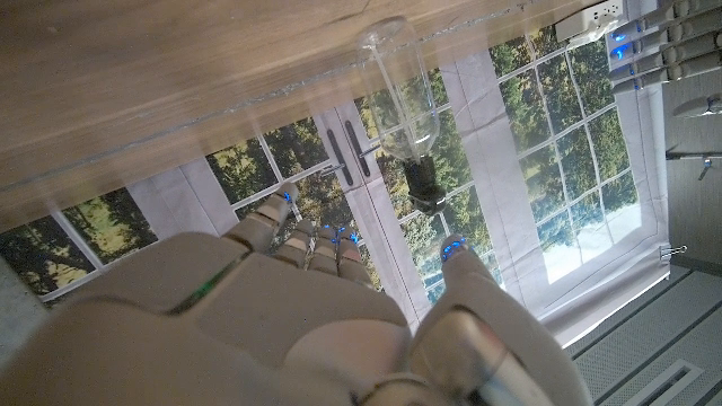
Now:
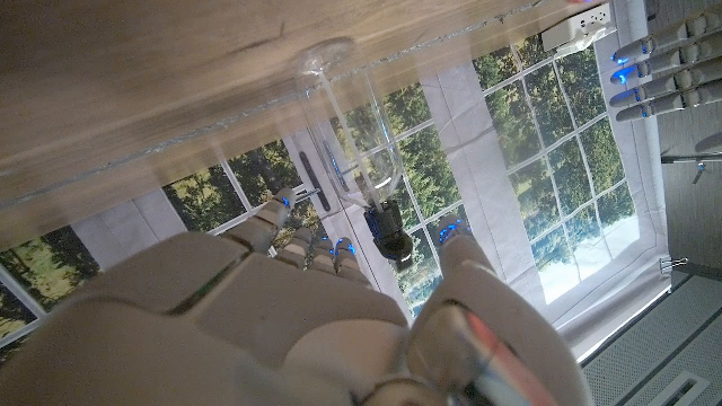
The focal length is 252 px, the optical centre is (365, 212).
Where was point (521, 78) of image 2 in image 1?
[534, 67]
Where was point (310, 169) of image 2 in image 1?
[336, 146]
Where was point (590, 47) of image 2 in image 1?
[602, 39]
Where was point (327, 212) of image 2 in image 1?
[350, 186]
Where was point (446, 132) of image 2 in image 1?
[461, 116]
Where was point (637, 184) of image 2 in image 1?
[642, 173]
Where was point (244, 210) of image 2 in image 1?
[276, 181]
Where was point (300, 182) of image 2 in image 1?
[327, 157]
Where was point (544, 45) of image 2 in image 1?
[557, 36]
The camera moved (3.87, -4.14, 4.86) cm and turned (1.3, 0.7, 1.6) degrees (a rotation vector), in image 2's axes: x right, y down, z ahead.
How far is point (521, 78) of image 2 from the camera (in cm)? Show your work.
Same point in image 1: (534, 67)
Lens distortion: small, but non-square pixels can throw off triangulation
Estimated depth ≈ 64.1 cm
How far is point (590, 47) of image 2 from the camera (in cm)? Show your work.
Same point in image 1: (602, 39)
Lens distortion: small, but non-square pixels can throw off triangulation
Estimated depth ≈ 68.9 cm
